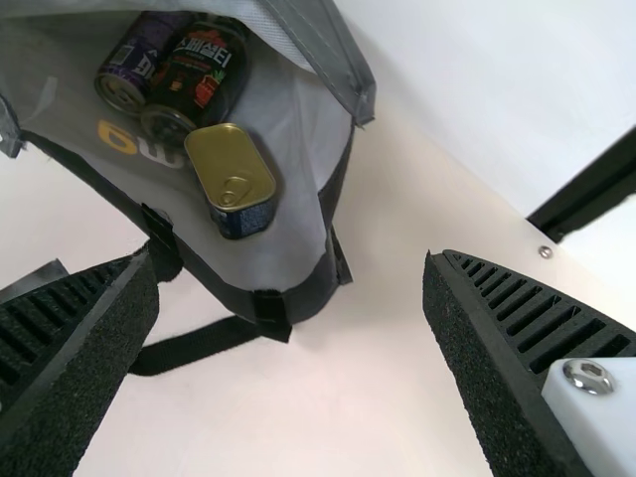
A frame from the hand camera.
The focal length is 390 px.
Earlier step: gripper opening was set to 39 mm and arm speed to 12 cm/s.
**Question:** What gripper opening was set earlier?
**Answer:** The gripper opening was set to 39 mm.

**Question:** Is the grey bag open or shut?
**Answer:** Open

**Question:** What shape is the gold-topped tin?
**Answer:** It is a rectangular block with rounded corners.

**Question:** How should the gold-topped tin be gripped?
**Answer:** Grip it gently by its opposite sides, keeping clear of the pull tab.

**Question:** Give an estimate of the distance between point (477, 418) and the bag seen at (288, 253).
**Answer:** 0.274 meters

